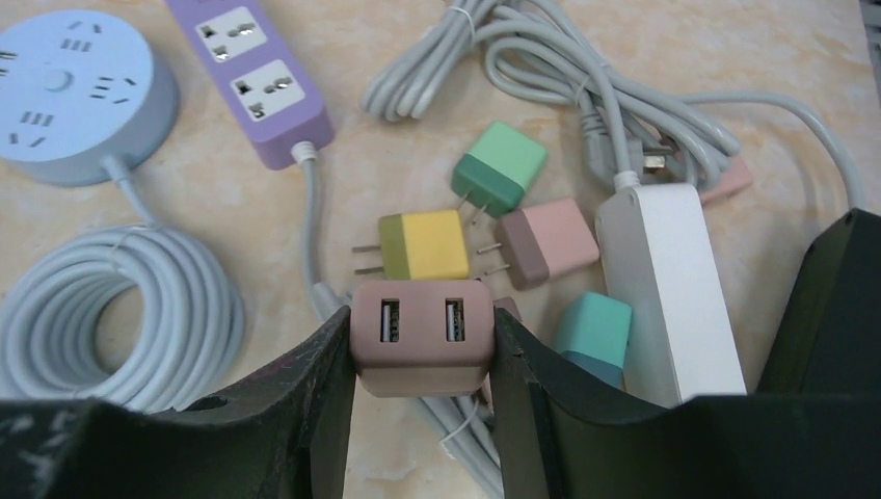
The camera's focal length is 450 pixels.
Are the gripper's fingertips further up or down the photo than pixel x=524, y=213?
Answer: Down.
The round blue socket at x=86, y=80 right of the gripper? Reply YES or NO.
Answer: NO.
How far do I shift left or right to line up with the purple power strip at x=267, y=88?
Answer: Left 9.8 cm.
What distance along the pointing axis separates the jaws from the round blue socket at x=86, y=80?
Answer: 16.7 cm.
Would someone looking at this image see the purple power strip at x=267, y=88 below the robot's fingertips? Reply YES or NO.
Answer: NO.
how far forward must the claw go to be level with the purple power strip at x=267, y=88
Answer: 16.4 cm.
